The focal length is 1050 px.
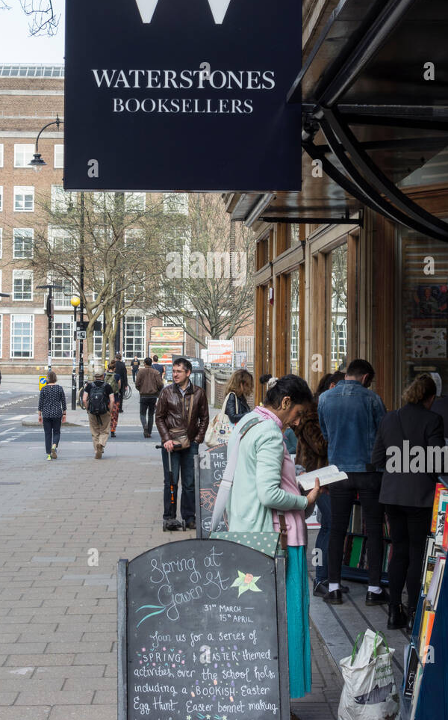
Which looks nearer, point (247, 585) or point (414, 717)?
point (247, 585)

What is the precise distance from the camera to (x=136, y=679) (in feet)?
13.8

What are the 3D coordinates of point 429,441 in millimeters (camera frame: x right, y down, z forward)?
(1407, 554, 7286)

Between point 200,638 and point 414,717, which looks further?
point 414,717

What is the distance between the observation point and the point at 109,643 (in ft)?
23.7

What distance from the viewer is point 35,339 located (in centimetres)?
7070

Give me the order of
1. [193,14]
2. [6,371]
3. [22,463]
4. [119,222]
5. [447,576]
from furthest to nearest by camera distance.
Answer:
[6,371] → [119,222] → [22,463] → [193,14] → [447,576]

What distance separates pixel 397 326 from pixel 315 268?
15.0 ft

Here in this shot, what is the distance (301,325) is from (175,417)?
17.7ft

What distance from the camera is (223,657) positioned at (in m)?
4.25

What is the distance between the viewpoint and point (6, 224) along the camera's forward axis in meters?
69.6

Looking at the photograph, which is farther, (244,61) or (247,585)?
(244,61)

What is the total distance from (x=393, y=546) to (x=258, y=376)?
1768 centimetres

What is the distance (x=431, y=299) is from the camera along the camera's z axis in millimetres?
10261

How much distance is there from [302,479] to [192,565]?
4.61 feet

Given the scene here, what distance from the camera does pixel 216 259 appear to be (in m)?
45.4

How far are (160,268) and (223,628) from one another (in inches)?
1566

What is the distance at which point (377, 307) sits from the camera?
1091 cm

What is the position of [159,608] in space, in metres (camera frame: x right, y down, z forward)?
(-0.26, 0.98, 4.26)

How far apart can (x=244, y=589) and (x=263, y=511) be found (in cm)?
117

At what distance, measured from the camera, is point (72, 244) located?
43048mm

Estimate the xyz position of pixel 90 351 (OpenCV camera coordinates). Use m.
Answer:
(-7.94, -0.49, 62.79)

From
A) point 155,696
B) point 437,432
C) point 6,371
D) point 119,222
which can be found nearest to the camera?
point 155,696
